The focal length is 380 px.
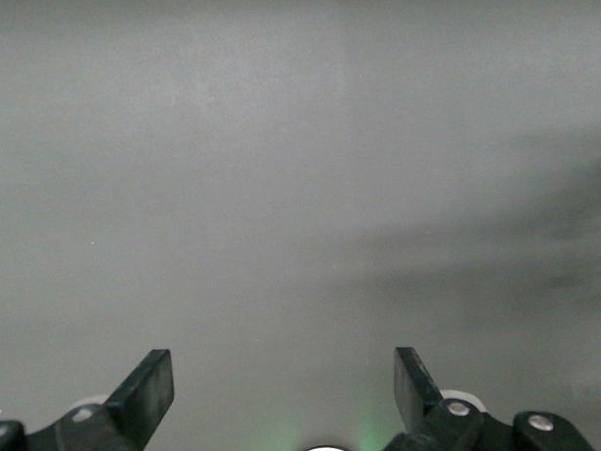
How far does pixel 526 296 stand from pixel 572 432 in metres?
0.61

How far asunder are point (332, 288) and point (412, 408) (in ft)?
1.65

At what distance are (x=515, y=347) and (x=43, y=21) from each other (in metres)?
0.89

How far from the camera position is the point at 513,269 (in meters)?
0.61

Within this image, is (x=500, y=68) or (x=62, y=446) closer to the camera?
(x=62, y=446)

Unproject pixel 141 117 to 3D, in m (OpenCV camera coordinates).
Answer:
(-0.237, -0.161, 0.572)

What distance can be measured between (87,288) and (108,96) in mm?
311

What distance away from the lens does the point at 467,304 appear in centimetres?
62.1

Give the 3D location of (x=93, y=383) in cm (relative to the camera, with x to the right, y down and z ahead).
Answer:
(-36.7, 28.1, 67.4)

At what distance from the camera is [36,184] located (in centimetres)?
60.0

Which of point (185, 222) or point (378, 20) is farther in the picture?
point (185, 222)

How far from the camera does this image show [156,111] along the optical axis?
1.870ft

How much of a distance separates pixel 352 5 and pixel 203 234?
401mm

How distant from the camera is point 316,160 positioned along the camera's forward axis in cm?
57.9

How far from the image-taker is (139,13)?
0.54 metres

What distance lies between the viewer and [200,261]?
0.62 meters

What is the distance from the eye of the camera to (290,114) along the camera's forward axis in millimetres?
565

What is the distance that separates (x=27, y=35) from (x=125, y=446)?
26.24 inches

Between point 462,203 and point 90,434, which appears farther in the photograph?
point 462,203

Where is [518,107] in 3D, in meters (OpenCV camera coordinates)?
(0.321, -0.174, 0.553)

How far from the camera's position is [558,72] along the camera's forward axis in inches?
21.29
